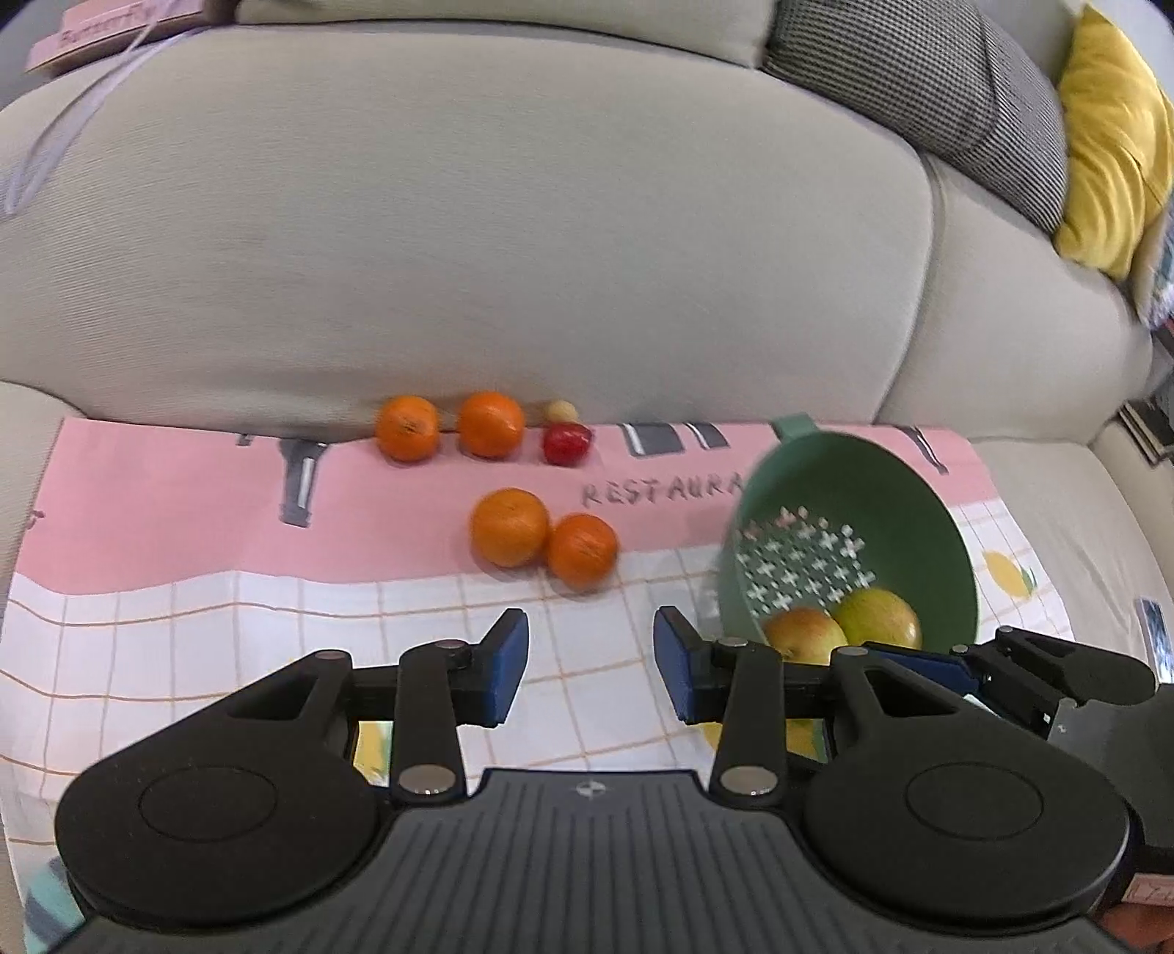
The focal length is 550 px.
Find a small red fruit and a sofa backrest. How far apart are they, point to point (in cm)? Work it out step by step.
Small red fruit: pixel (567, 442), depth ~ 38.7 cm
Sofa backrest: pixel (478, 243), depth ~ 32.6 cm
Offset across the image ~ 13.9 cm
Depth offset = 38.7 - 32.6 = 6.1 cm
Total distance = sqrt(offset across the image**2 + depth offset**2) = sqrt(13.9**2 + 6.1**2) = 15.2 cm
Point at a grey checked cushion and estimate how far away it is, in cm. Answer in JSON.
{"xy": [940, 96], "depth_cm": 33.8}
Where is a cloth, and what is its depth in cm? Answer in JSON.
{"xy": [221, 632], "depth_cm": 23.9}
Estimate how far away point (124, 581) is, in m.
0.243
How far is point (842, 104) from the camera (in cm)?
37.9
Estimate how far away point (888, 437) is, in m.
0.507
